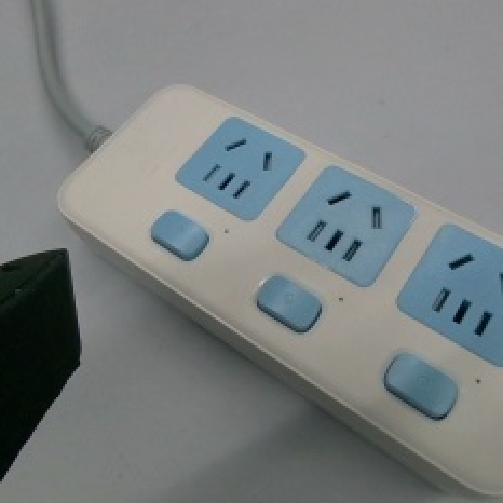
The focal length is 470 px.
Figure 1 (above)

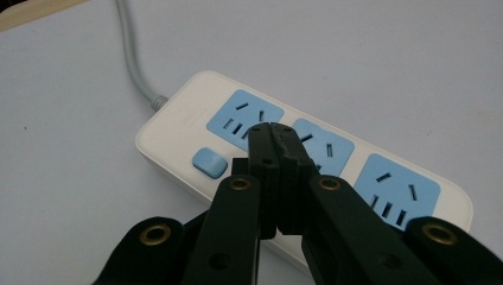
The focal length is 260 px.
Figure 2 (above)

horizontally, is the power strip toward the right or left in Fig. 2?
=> right
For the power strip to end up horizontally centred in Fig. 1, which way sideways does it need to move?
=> left
